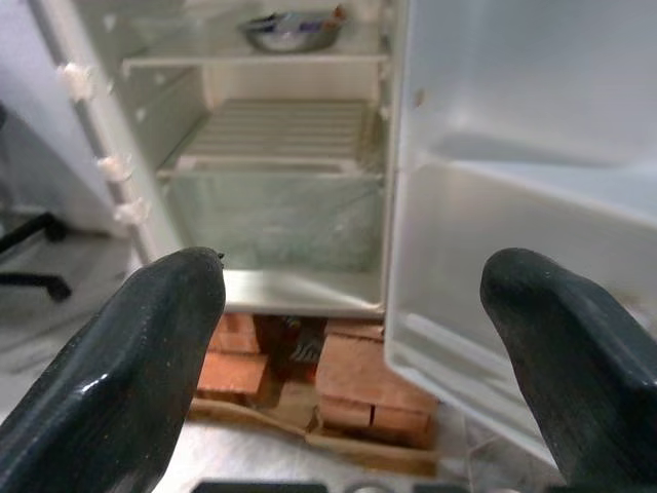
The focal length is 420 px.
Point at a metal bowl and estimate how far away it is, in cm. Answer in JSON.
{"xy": [293, 28], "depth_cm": 55.9}
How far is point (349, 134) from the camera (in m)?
0.725
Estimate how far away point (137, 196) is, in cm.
63.9
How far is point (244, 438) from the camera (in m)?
0.814
